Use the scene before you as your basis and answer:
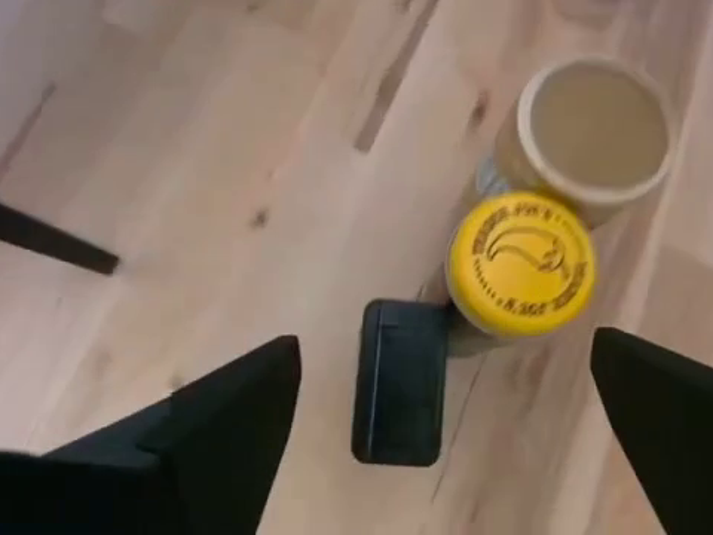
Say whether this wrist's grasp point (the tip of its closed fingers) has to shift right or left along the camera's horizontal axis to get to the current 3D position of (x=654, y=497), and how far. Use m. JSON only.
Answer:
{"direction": "right", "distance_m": 0.032}

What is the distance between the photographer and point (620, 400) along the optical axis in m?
0.089

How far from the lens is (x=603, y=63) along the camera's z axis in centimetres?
16.4

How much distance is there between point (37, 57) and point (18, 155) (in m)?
0.060

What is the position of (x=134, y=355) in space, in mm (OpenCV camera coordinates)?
(-110, 44, 251)

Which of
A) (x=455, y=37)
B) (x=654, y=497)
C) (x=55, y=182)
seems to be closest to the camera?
(x=654, y=497)

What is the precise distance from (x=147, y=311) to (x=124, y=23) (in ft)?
0.565

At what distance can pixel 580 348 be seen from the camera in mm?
252

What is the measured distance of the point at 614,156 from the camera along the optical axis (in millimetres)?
158

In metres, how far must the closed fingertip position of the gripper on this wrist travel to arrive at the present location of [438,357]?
0.064

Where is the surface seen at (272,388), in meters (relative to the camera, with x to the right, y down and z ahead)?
(-0.016, 0.023, 0.093)

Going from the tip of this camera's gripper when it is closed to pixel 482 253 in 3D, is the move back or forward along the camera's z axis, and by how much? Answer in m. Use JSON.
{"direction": "forward", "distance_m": 0.043}

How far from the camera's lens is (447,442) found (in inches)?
9.49

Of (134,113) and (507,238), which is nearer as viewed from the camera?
(507,238)

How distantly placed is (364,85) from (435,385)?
19.2cm

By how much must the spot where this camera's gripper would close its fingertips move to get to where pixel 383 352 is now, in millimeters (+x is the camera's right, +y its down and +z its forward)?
(-11, 10, 62)

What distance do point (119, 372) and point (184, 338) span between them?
0.035 metres

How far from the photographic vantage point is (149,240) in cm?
26.4

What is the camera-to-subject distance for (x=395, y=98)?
28.5 centimetres

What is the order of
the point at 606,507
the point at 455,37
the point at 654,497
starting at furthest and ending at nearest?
the point at 455,37 > the point at 606,507 > the point at 654,497

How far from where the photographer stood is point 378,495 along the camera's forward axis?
0.236 metres

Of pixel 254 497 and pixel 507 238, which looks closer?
pixel 254 497

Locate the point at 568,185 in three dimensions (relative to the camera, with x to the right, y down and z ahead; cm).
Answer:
(7.0, -2.7, 15.4)

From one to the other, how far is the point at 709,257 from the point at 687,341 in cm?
5.3

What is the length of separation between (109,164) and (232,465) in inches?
9.53

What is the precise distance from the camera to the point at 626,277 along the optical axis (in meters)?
0.261

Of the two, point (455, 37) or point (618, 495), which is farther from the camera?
point (455, 37)
